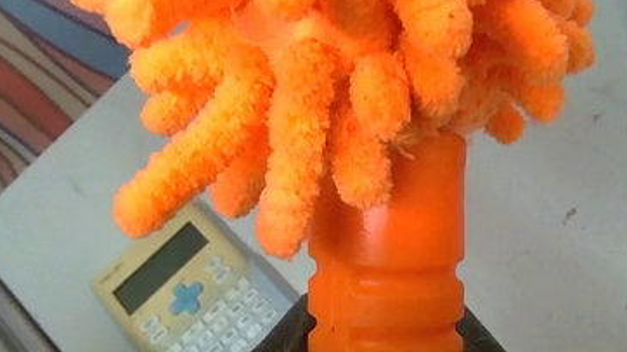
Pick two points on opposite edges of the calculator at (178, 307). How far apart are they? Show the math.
Actual size ~ 7.8 cm
Endpoints: (135, 346), (245, 248)
Size in pixels = sqrt((245 - 135)**2 + (346 - 248)**2) = 147 px
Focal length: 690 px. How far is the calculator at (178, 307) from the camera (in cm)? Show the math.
Depth = focal length * actual size / size in pixels = 690 * 7.8 / 147 = 36.6 cm
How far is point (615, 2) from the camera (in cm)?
41.6
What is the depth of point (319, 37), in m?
0.085
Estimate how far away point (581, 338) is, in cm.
32.9
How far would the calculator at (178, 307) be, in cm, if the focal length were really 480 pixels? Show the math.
Depth = focal length * actual size / size in pixels = 480 * 7.8 / 147 = 25.5 cm
